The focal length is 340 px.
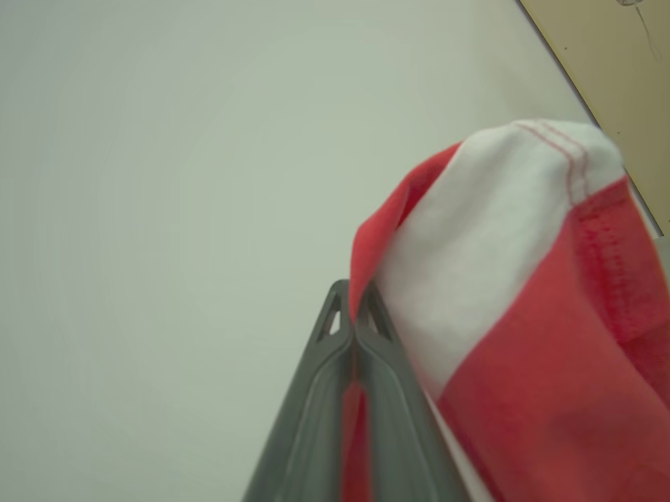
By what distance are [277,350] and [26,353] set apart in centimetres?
29.4

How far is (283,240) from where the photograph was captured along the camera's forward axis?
57.0cm

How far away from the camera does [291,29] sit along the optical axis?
641mm

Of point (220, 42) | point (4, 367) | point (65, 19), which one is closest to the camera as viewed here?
point (4, 367)

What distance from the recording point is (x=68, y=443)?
388 millimetres

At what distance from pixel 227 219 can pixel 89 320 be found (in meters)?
0.217

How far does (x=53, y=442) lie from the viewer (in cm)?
38.2

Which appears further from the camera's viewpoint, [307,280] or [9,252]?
[307,280]

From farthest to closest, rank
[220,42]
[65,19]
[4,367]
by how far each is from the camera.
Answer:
[220,42] > [65,19] > [4,367]

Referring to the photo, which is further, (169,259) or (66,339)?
(169,259)

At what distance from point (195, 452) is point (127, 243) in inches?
11.16

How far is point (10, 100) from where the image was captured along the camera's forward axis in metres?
0.428

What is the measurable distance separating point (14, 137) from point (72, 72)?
0.389 feet

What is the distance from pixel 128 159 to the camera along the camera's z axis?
1.589 feet

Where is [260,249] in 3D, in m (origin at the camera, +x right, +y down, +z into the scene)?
(-0.117, -0.002, 0.550)

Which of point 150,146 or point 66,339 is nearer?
point 66,339

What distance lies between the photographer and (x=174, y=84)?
52.9 centimetres

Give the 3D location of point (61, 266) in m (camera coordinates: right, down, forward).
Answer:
(-0.331, 0.019, 0.423)

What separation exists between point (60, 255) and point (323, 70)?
52.3 cm

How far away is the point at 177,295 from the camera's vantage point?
48.1cm

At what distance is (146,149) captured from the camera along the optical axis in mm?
498

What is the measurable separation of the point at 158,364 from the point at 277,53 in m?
0.548

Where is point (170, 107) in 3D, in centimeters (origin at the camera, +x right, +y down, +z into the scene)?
(-24.9, -21.9, 52.2)
